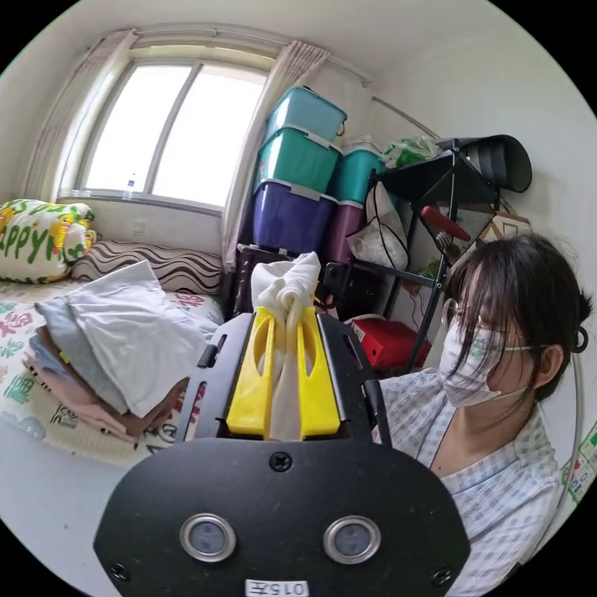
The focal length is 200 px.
ok so the surface at [304, 247] and the surface at [181, 285], which one is further away from the camera in this shot
Answer:
surface at [181, 285]
Can you measure the surface at [114, 224] to the surface at [181, 285]? Give it in inches. Just the number.
Answer:
31.6
What is the distance between the camera and the surface at [235, 211]? Give it in inches. Just the number.
Answer:
50.8
Give me the depth of the surface at [157, 439]. Give it in inches. Just the number.
Answer:
11.8
What's the distance from my viewpoint to the surface at [184, 372]? Give it in inches. Just the number.
Answer:
17.1
Distance of the surface at [248, 212] relative to the surface at [157, 439]? Give it in inches. Just the number.
Answer:
51.2
camera to the surface at [114, 224] distance pls
Give it in inches. Just the number.
Answer:
44.3
What is the depth value of the surface at [248, 212]? Give it in inches. Just the number.
Answer:
49.8
